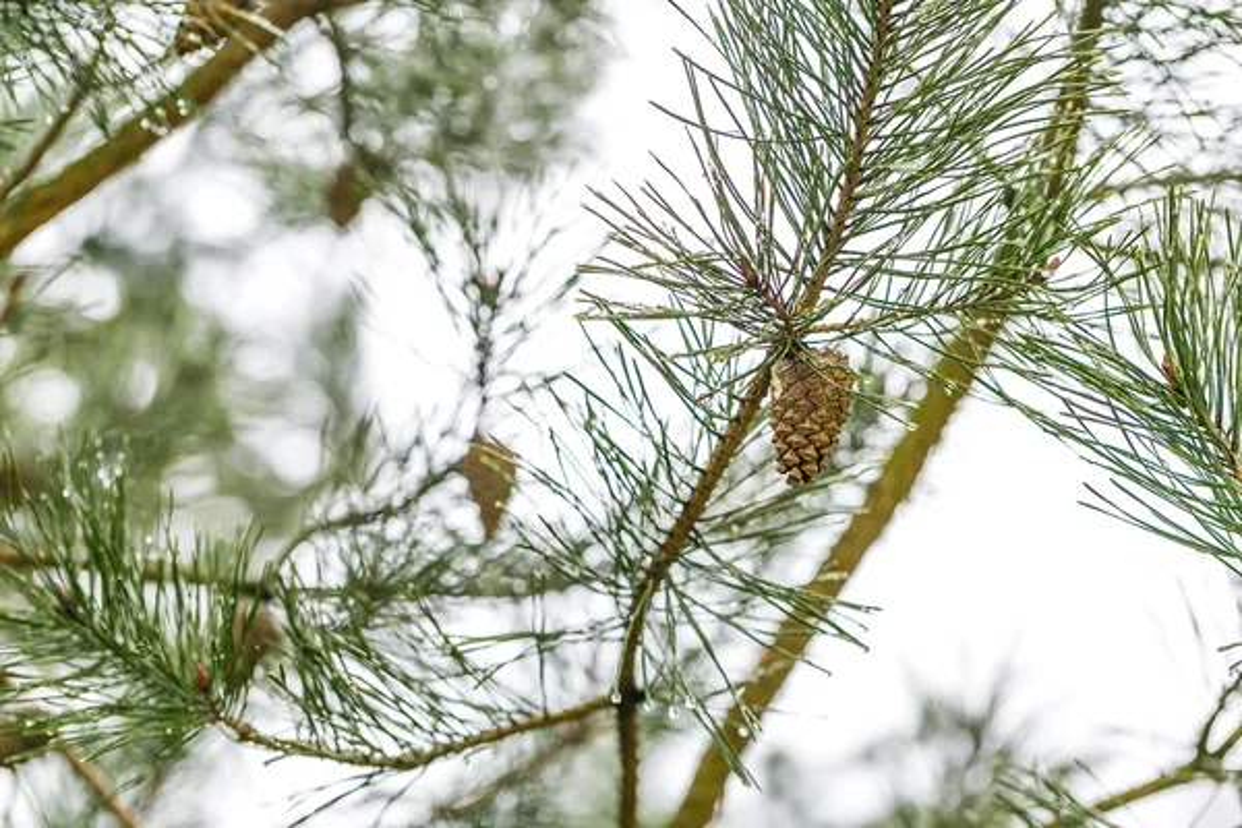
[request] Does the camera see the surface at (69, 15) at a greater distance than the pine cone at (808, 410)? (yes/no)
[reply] Yes
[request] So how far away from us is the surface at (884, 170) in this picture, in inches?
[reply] 30.1 in from the camera.
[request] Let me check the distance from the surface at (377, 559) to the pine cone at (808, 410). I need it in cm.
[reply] Close to 40.5 cm.
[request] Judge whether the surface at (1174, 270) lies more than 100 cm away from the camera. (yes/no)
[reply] No
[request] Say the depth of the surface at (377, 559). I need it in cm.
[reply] 114.9 cm or so.
